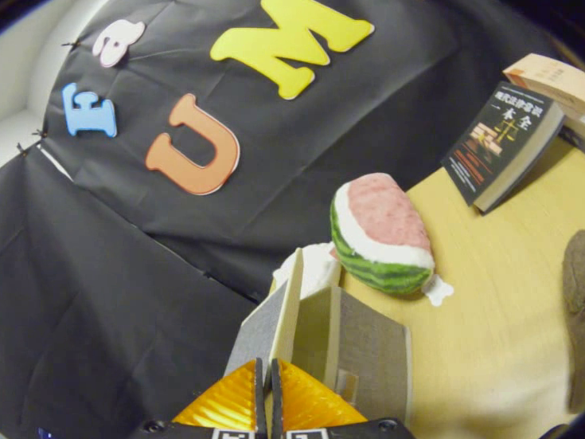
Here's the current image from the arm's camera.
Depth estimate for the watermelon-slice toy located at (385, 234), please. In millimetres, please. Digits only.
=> 348
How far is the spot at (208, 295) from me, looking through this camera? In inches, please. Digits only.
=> 37.5
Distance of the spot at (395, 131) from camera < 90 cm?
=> yes
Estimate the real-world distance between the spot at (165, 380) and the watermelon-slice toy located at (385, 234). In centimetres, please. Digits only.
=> 96.0
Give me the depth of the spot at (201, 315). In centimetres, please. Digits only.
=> 89.9
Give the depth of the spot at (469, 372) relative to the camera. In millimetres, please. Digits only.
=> 180
